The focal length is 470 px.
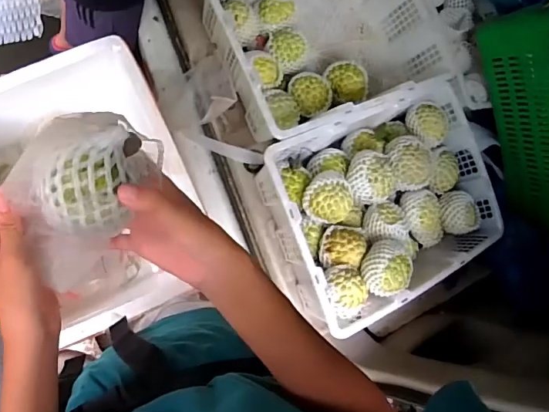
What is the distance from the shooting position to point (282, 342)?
15.14 inches

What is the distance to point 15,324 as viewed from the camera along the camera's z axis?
11.59 inches

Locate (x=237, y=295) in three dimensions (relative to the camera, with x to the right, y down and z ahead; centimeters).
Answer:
(-2.9, 7.2, 38.0)

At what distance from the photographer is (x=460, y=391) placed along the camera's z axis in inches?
10.49

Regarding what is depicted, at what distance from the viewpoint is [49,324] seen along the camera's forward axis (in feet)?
1.03

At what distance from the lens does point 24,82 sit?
72.4 cm

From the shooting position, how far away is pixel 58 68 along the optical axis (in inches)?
29.55

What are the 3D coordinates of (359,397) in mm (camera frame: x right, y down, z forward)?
(81, 166, 389)

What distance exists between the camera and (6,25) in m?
1.23

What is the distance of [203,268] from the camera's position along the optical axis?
37.2 cm

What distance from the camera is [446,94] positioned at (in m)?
0.94
